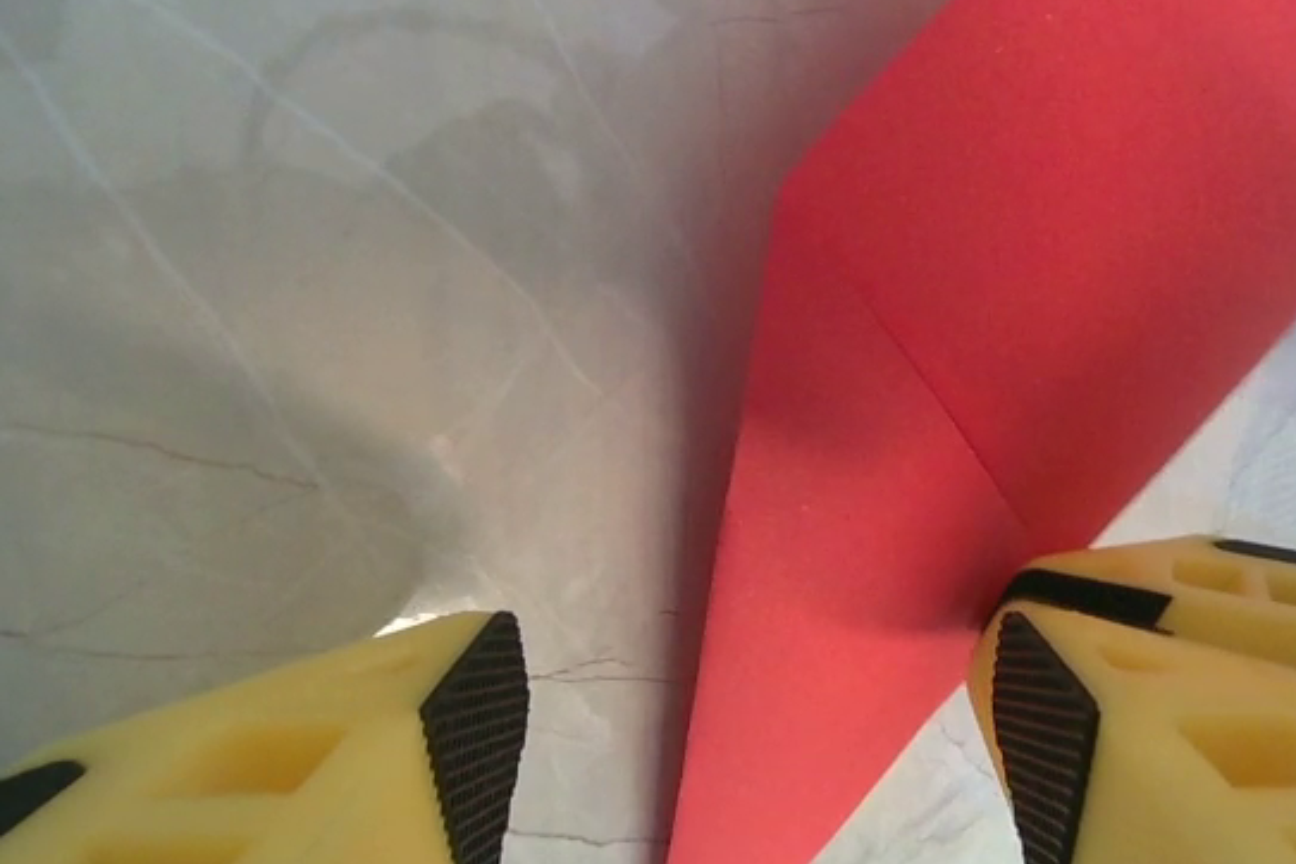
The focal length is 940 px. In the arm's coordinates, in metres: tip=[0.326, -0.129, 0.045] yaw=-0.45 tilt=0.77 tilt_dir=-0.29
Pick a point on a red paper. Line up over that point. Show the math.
Red paper: at (1053, 235)
Spot straight below the gripper: (594, 542)
Gap right in the picture ~ 0.055 m
Gap up in the picture ~ 0.032 m
Picture right, in the arm's axes = (cos(yaw), sin(yaw)) = (cos(-0.45), sin(-0.45)) = (0.900, -0.435)
Picture up, in the arm's axes = (-sin(yaw), cos(yaw)) = (0.435, 0.900)
Move = gap right * picture right + gap up * picture up = 0.055 * (0.900, -0.435) + 0.032 * (0.435, 0.900) = (0.063, 0.005) m
Goal = tip + move = (0.326, -0.129) + (0.063, 0.005) = (0.389, -0.124) m
Length of the move = sqrt(0.063**2 + 0.005**2) = 0.063 m
Already lined up (within 0.02 m)? 0.063 >= 0.02, so no
